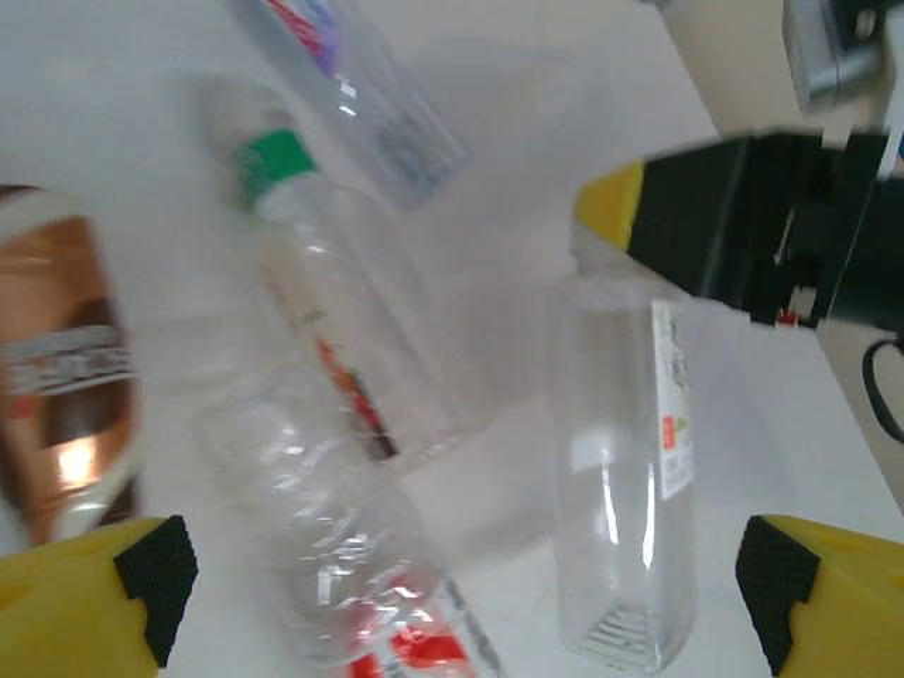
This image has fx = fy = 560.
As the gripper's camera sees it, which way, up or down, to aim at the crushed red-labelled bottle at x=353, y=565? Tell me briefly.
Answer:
Go down to aim at the crushed red-labelled bottle at x=353, y=565.
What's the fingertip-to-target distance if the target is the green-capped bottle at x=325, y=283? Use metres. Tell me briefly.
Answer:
That's about 0.174 m.
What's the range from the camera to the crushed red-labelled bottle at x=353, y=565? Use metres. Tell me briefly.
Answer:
Maybe 0.208 m.
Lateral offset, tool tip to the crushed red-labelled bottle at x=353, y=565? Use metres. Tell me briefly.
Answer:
Maybe 0.039 m left.
